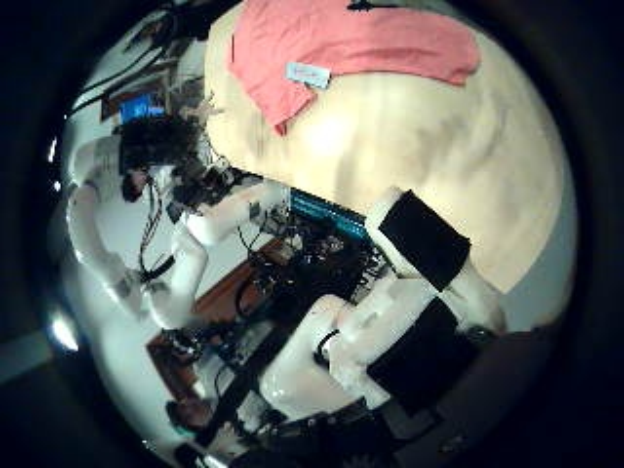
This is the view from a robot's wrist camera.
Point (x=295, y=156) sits 35.9 cm from the camera.
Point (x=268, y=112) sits 29.9 cm from the camera.
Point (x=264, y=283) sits 28.6 cm from the camera.
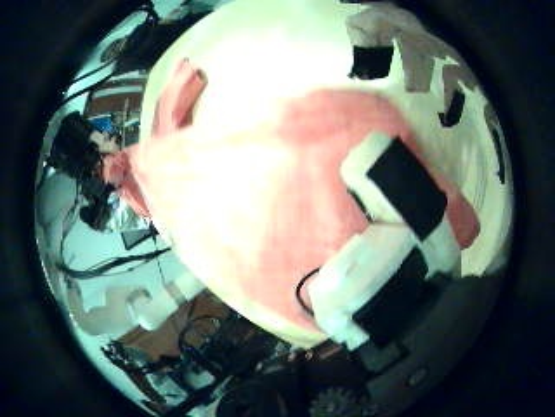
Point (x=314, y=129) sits 9.2 cm from the camera.
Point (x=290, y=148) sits 10.7 cm from the camera.
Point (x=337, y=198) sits 10.1 cm from the camera.
